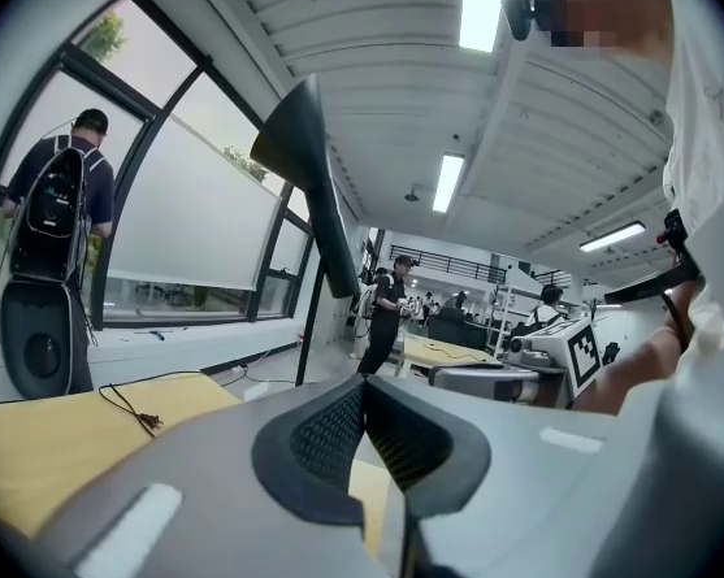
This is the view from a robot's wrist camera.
Looking through the camera, the spot at (497, 376) is about 0.16m away.
Comparing the spot at (217, 261) with the spot at (434, 333), the object at greater depth is the spot at (434, 333).
From the viewpoint of this photo, the spot at (472, 334) is 3.59m away.
Seen from the camera, the spot at (449, 248) lies at a depth of 5.17m.
The range from the camera to the spot at (425, 211) is 3.47m.
Relative to the camera, the spot at (455, 233) sits at a depth of 3.83m.
The estimated distance from the spot at (455, 233) to the spot at (497, 376) is 4.30m.
